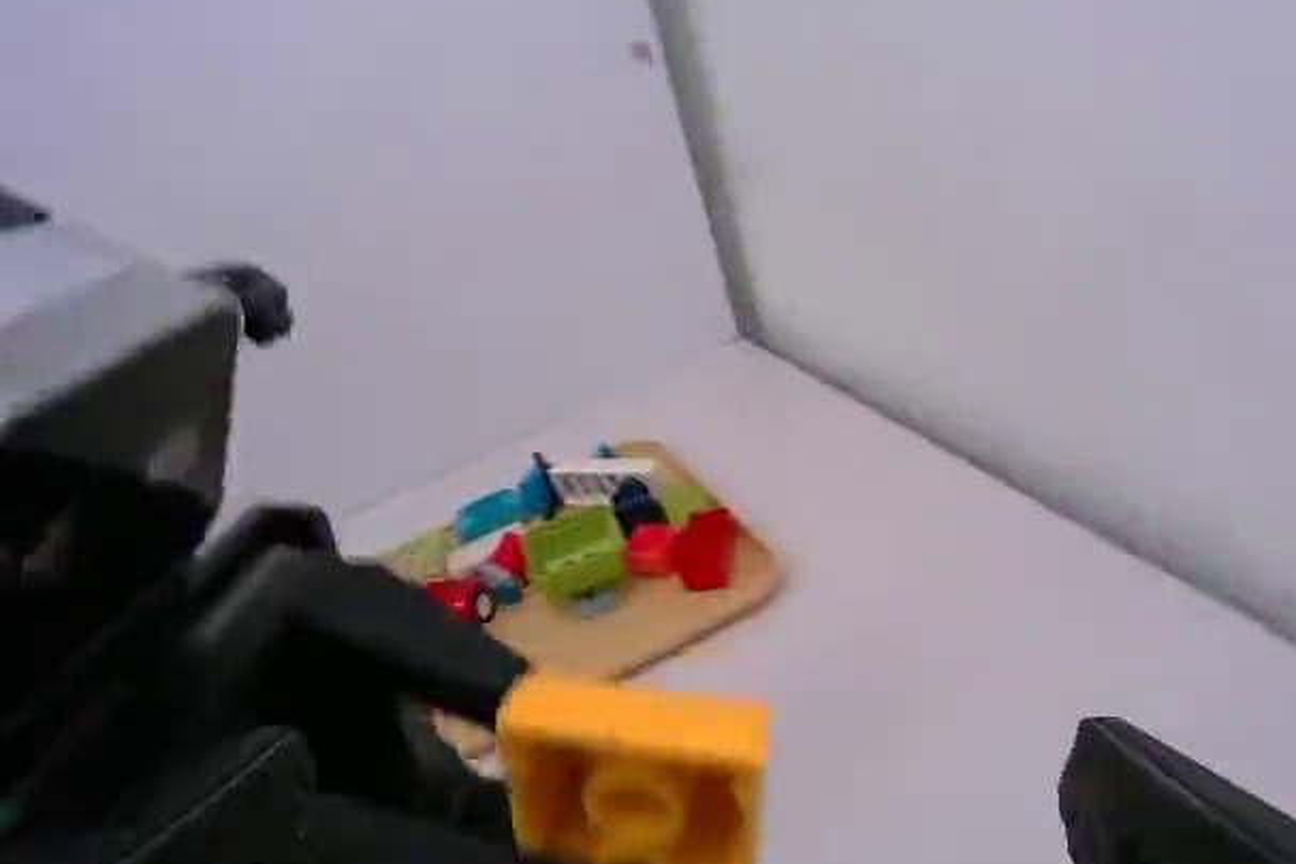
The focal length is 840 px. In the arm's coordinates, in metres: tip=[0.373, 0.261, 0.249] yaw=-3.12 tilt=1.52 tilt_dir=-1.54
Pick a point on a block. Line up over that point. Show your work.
Block: pixel (637, 796)
Spot straight below the gripper: (713, 824)
Gap right in the picture ≈ -0.010 m
Gap up in the picture ≈ 0.006 m
Picture right, in the arm's axes = (cos(yaw), sin(yaw)) = (cos(-3.12), sin(-3.12)) = (-1.000, -0.022)
Picture up, in the arm's axes = (-sin(yaw), cos(yaw)) = (0.022, -1.000)
Move = gap right × picture right + gap up × picture up = -0.010 × (-1.000, -0.022) + 0.006 × (0.022, -1.000) = (0.010, -0.006) m
New position = tip + move = (0.373, 0.261) + (0.010, -0.006) = (0.383, 0.255) m
Distance to move = √(0.010² + (-0.006)²) = 0.012 m
Lined up to begin with (within 0.02 m)? 0.012 < 0.02, so yes
